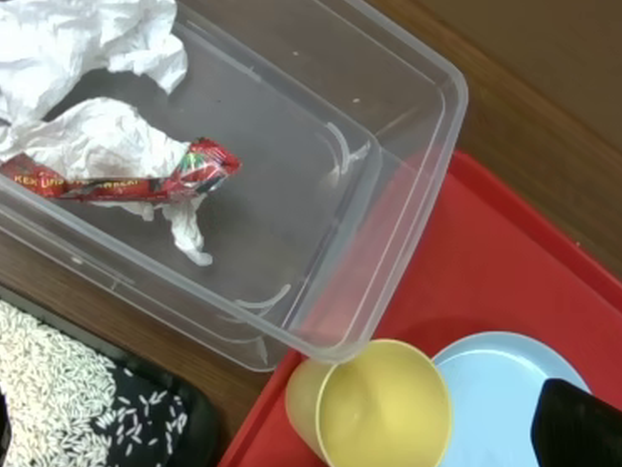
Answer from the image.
> What's the depth to the spot at (273, 442) (centimetres)?
34.0 cm
> What's the depth to the spot at (559, 446) (centimetres)?
9.2 cm
> What's the depth to the spot at (527, 102) (centimetres)?
47.9 cm
> What's the depth to the spot at (249, 415) (centimetres)?
33.2 cm
